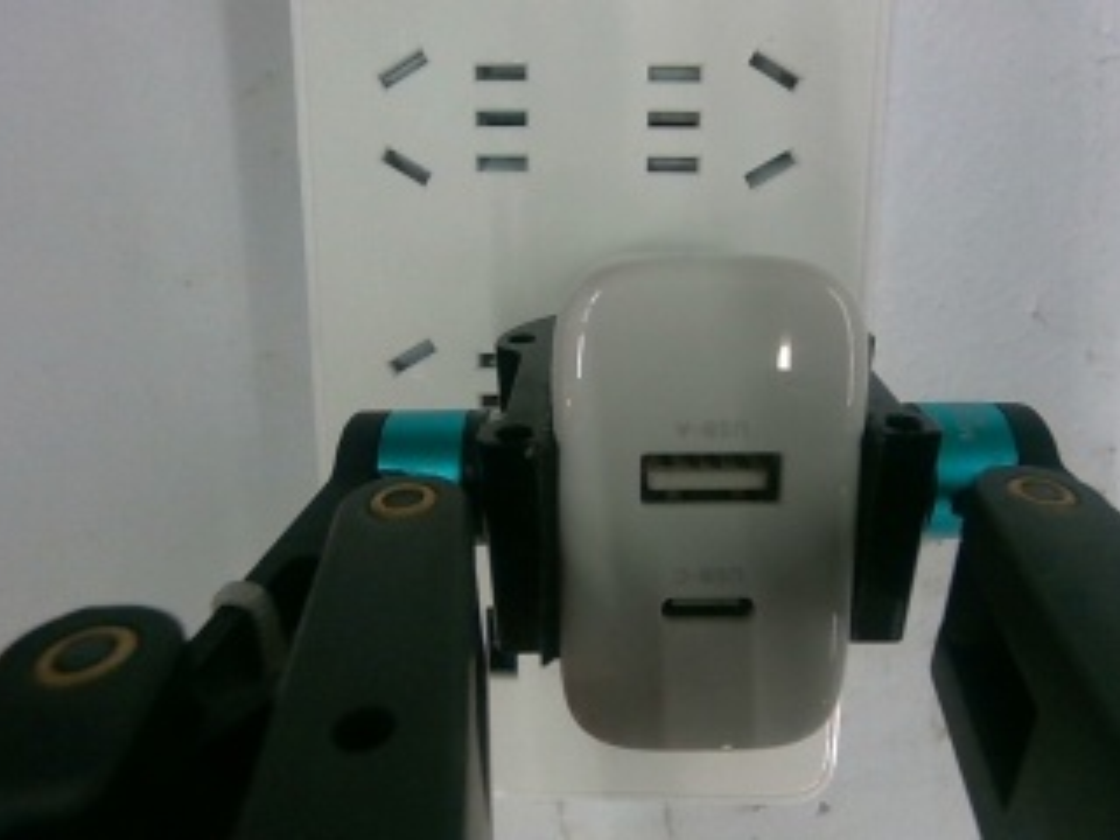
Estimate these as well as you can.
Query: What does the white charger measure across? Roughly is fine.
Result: 27 mm
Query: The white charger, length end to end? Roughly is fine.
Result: 47 mm
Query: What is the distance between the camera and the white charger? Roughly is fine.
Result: 68 mm
